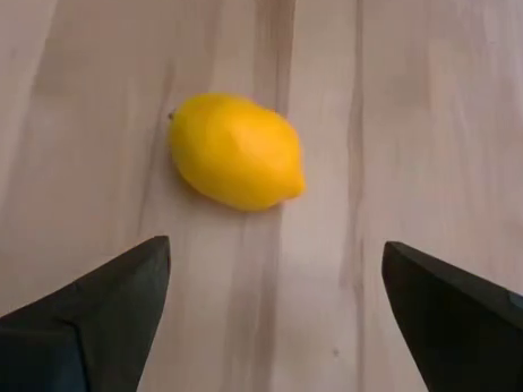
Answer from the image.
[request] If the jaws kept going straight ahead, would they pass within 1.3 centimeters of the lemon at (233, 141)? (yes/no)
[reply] no
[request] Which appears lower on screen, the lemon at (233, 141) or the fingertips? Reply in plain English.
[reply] In the image, the fingertips appear lower than the lemon at (233, 141).
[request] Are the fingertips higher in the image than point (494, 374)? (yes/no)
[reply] Yes.
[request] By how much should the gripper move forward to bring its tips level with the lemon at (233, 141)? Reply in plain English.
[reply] In the gripper's forward direction, the gap from the tips to the lemon at (233, 141) measures 2 inches.
